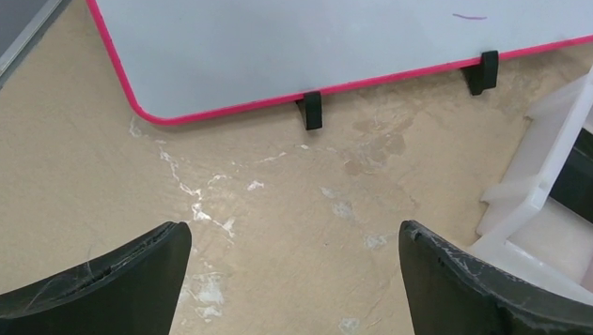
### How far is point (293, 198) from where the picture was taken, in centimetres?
33.0 centimetres

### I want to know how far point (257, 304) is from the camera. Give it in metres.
0.314 metres

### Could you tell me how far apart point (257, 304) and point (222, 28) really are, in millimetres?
206 millimetres

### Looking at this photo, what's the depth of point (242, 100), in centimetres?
31.3 centimetres

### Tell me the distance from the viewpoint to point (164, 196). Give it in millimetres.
324 millimetres

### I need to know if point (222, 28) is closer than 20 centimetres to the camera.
no

